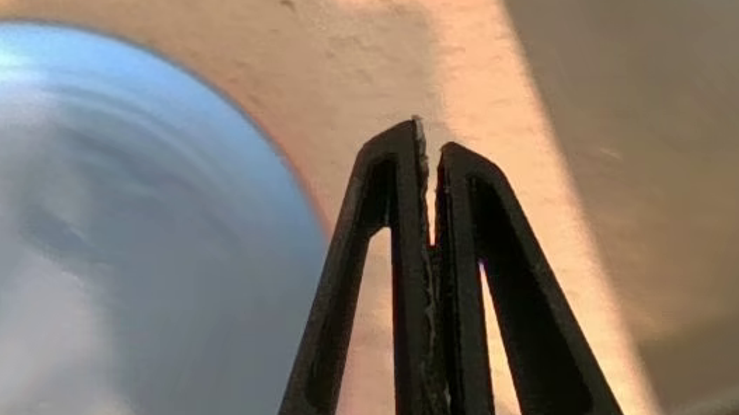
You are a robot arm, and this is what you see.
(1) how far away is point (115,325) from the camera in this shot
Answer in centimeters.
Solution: 29
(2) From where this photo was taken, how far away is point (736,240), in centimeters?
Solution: 53
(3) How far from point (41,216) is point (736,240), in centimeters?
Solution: 40
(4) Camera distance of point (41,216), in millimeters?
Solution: 293
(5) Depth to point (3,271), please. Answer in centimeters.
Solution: 29
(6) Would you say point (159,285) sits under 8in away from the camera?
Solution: Nope
